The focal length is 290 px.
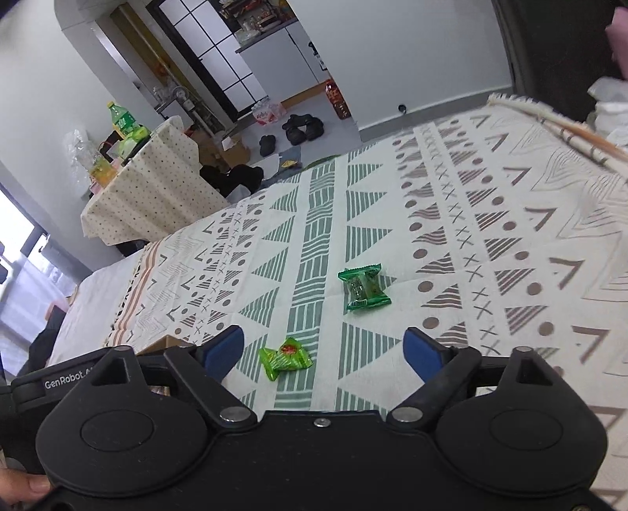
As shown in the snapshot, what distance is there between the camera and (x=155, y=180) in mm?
820

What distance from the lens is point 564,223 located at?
244 millimetres

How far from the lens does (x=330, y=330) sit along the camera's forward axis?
1.105ft

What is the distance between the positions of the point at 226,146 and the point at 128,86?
0.891 meters

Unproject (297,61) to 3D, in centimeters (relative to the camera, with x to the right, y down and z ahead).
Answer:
(-20.6, -165.5, 205.7)

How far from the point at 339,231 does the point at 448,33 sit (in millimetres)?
1234

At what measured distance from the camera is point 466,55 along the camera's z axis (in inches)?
39.68

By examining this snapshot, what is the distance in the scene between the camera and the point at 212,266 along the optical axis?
57.1cm

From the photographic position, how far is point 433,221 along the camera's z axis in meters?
0.358

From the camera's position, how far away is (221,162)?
189.6cm

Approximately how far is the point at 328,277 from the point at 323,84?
2371 millimetres

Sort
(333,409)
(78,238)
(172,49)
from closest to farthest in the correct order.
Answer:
(333,409), (78,238), (172,49)

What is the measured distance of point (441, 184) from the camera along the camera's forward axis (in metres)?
0.385

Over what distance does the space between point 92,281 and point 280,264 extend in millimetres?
1109

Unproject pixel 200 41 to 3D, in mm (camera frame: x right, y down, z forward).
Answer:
(-1261, -2240, 2218)

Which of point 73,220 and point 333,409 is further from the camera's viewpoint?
point 73,220

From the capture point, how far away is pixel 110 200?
2.502ft

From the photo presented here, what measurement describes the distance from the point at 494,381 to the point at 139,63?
354.3cm

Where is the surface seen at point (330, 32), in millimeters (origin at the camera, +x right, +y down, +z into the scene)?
(39, -1038, 1052)

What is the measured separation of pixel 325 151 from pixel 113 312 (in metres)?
1.299

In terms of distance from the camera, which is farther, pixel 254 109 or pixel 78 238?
pixel 254 109

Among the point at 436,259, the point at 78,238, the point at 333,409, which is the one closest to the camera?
the point at 333,409

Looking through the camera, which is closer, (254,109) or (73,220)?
(73,220)
